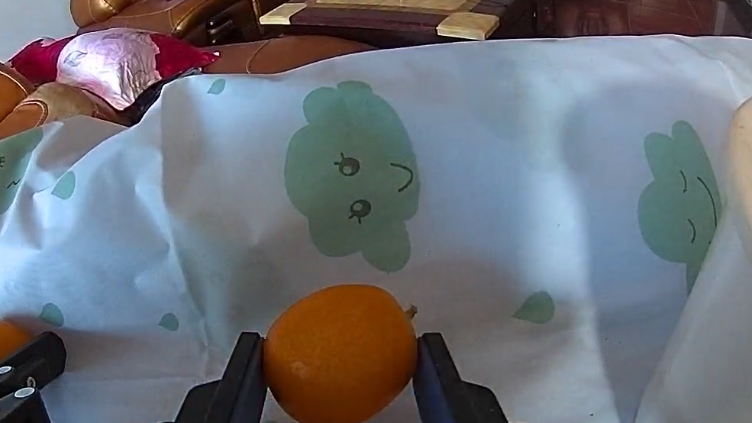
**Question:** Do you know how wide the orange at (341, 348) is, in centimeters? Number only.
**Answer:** 3.8

